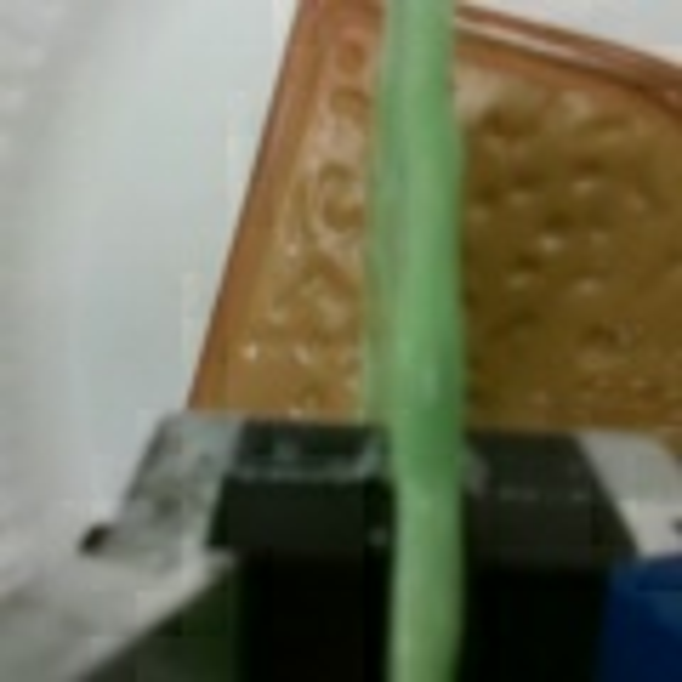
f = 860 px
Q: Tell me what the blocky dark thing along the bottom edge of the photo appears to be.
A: part of the gripper
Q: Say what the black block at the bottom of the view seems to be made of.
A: probably plastic
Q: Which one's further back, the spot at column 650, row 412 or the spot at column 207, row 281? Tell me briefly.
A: My answer is the spot at column 207, row 281.
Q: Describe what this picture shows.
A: A blurry close-up shows a tan, bumpy-surfaced object with a brown rim on a whitish background, with a long green strip running vertically in front of it and black, grey and blue parts along the bottom.
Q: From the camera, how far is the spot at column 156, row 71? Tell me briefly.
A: It's 135 millimeters away.
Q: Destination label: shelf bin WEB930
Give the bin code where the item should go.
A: WEB930
